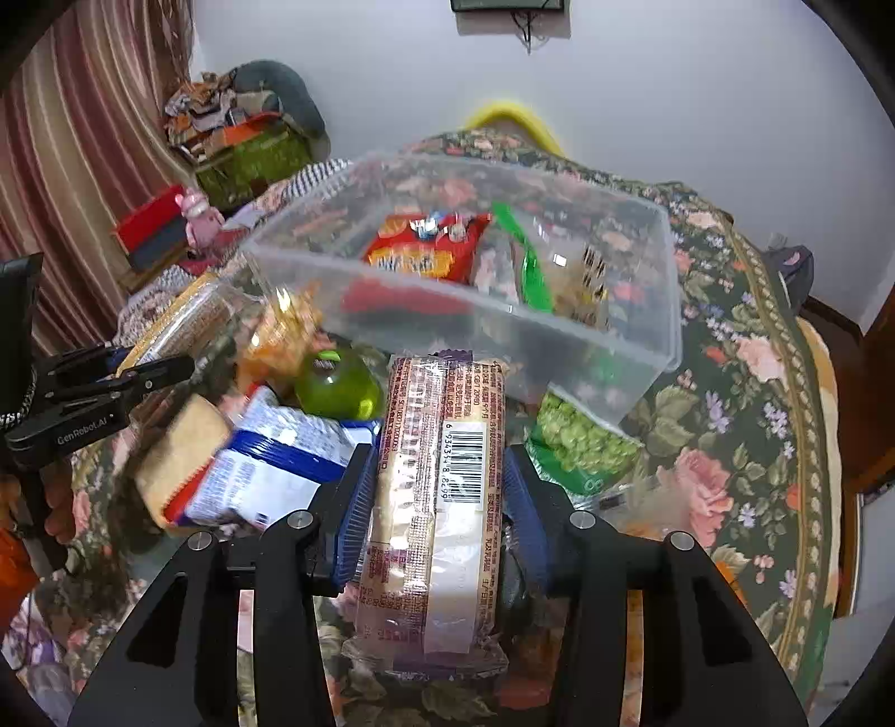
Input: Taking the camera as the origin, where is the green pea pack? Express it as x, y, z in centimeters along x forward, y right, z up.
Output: 14.6, 6.5, -3.7
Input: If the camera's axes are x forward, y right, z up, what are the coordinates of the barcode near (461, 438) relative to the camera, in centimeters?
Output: 11.3, 0.8, -2.2
